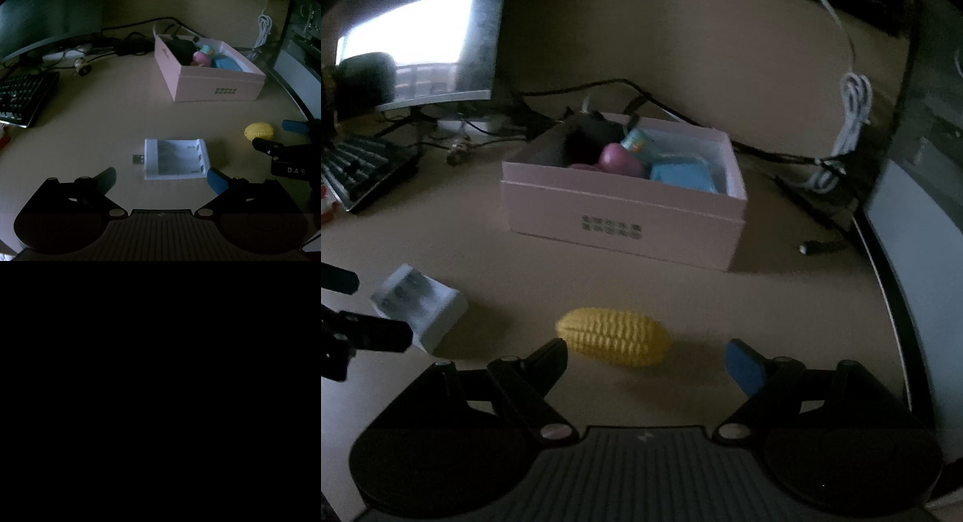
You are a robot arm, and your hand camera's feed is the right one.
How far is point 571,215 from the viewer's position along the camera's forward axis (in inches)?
9.15

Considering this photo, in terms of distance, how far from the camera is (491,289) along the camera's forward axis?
0.203m

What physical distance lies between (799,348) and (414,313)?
0.270m

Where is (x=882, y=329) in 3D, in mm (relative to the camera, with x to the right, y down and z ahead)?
(219, 59, 207)

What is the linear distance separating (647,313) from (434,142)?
53.9 cm

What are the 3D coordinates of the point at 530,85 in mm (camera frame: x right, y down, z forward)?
(-201, -316, 450)

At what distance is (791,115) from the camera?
1.151 ft

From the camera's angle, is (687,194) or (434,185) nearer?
(687,194)

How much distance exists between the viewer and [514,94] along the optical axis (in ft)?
1.529

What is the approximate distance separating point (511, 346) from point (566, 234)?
0.107 metres

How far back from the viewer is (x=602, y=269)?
23.1cm

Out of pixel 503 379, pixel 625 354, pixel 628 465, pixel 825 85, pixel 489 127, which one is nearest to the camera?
pixel 628 465

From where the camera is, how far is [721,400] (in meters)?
0.156

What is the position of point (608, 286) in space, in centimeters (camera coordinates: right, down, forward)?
(-2.4, 1.9, 21.7)

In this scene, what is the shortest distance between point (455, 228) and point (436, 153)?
27.3cm

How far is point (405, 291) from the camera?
0.564 ft

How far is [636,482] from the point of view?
0.041 meters

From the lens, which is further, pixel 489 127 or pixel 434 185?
pixel 489 127

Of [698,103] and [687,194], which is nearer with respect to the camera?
[687,194]

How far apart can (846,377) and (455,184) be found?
0.409m

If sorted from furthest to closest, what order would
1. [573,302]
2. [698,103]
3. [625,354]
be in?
[698,103], [573,302], [625,354]

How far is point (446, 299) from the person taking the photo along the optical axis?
0.170 metres

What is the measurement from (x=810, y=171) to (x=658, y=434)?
0.435 metres
